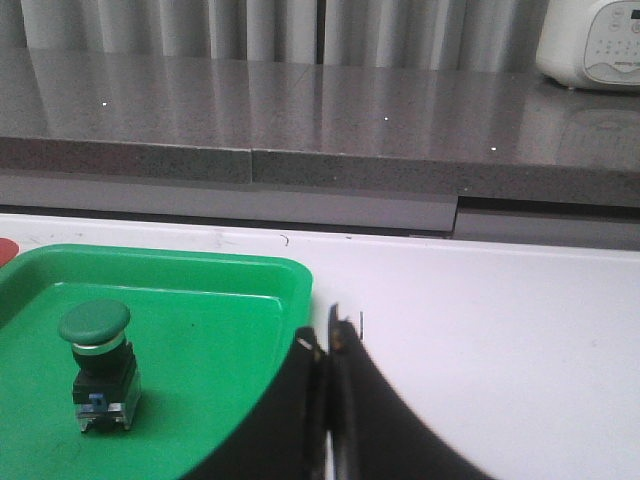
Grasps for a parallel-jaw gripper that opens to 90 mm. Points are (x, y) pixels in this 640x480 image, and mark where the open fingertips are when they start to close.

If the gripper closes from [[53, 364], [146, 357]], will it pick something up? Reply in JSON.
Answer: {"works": true}

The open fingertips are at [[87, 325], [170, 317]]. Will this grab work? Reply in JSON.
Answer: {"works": false, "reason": "slips"}

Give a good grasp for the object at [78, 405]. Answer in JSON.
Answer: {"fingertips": [[48, 361], [153, 356]]}

